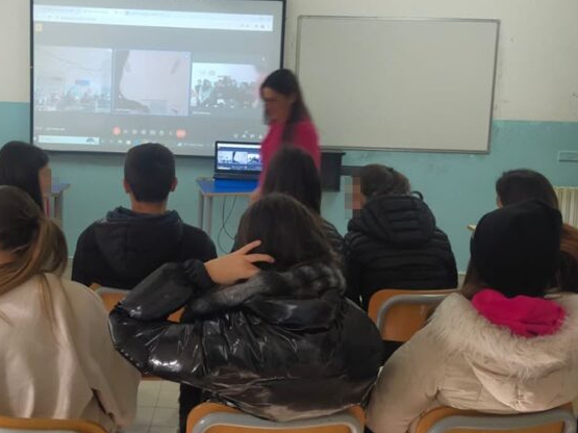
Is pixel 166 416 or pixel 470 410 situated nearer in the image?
pixel 470 410

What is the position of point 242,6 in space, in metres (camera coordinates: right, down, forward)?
(-0.34, -1.52, 4.93)

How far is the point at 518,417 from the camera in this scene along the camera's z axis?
4.80 ft

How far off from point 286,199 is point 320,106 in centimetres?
376

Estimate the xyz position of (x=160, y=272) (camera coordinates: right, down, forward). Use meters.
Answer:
(-0.27, 0.11, 1.41)

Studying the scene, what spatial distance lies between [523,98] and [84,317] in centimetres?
452

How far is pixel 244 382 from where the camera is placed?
1.32 meters

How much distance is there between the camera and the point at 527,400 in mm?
1427

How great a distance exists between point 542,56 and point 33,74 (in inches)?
147

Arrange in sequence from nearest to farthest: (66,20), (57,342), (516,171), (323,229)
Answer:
(57,342) < (323,229) < (516,171) < (66,20)

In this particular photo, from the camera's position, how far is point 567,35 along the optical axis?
5220mm

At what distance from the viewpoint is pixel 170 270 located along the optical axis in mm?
1418

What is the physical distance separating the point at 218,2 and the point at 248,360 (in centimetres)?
407

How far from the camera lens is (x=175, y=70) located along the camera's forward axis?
5016 mm

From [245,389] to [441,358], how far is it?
1.35 feet

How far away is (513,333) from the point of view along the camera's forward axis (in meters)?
1.40

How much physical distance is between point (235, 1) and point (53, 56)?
1394mm

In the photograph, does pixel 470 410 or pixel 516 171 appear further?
pixel 516 171

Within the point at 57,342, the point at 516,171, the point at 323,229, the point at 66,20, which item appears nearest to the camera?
the point at 57,342

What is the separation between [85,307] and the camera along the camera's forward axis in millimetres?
1445

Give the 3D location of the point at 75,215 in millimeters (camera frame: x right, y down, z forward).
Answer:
(-1630, -3, 5118)

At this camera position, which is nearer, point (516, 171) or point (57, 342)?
point (57, 342)

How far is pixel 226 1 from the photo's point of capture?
491 cm
